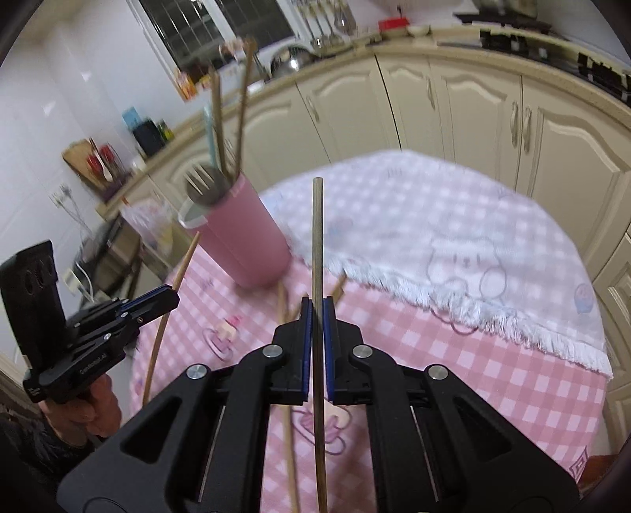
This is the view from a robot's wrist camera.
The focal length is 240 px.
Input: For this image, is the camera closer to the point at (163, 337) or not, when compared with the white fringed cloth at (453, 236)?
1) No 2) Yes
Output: 1
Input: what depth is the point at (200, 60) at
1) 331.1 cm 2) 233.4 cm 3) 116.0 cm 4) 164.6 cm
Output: 3
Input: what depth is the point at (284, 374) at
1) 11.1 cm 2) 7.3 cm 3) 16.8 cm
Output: 2
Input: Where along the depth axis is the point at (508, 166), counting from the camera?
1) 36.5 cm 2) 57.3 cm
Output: 2
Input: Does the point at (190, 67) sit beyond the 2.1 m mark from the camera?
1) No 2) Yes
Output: 1
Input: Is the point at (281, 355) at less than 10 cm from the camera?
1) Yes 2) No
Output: 1
